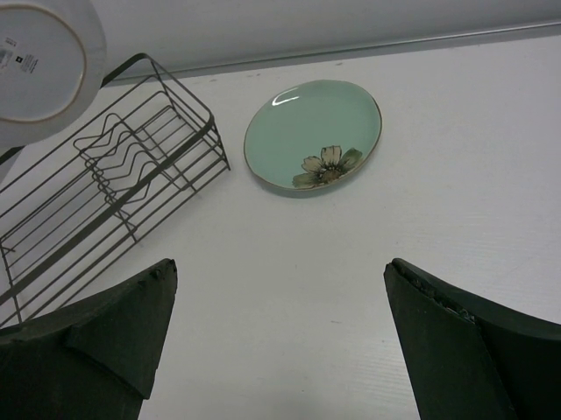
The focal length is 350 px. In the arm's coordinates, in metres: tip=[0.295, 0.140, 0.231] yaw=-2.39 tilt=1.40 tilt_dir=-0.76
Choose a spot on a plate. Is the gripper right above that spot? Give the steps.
Plate: pixel (312, 136)
Spot straight below the gripper: (354, 353)
Gap right in the image ≈ -0.027 m
Gap up in the image ≈ 0.292 m
Image right, in the arm's axes = (cos(yaw), sin(yaw)) = (cos(-2.39), sin(-2.39)) = (-0.731, -0.683)
Image up, in the arm's axes = (-sin(yaw), cos(yaw)) = (0.683, -0.731)
Move = gap right × image right + gap up × image up = -0.027 × (-0.731, -0.683) + 0.292 × (0.683, -0.731) = (0.219, -0.195) m
Target = tip + move = (0.295, 0.140) + (0.219, -0.195) = (0.514, -0.055) m
Distance to move = √(0.219² + (-0.195)²) = 0.293 m
Lined up (within 0.02 m)? 0.293 ≥ 0.02, so no
